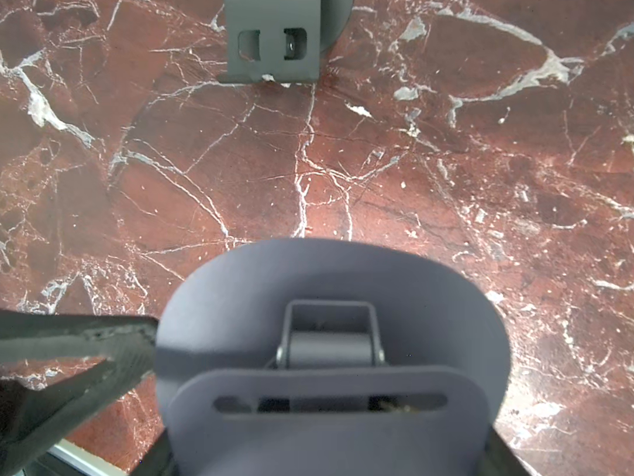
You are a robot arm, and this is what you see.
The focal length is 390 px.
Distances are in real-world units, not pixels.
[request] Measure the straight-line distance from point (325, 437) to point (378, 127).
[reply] approx. 17.6 centimetres
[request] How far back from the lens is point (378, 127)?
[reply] approx. 22.2 centimetres
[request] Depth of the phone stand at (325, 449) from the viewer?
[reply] approx. 7.9 centimetres
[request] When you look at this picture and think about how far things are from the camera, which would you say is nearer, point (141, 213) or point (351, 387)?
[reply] point (351, 387)
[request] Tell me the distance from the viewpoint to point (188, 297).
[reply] approx. 8.7 centimetres
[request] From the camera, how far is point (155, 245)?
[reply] approx. 28.8 centimetres
